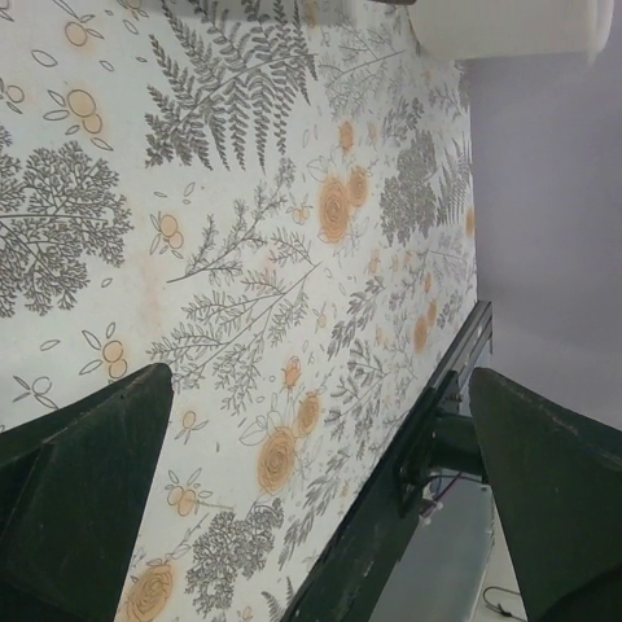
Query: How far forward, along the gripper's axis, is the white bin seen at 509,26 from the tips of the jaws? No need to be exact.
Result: 14 in
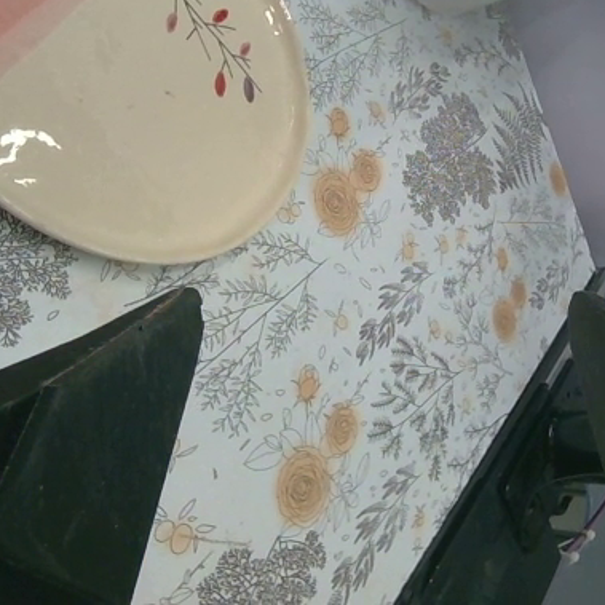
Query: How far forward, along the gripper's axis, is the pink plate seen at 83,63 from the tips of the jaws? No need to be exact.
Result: 6 in
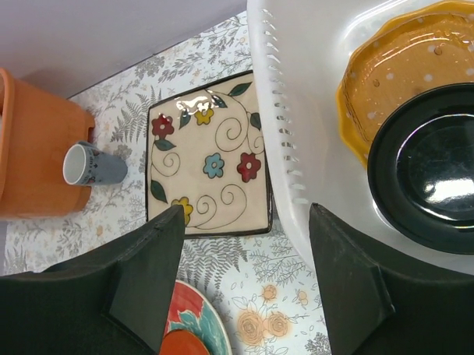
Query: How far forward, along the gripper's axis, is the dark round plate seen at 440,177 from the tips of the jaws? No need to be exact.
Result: 4 in
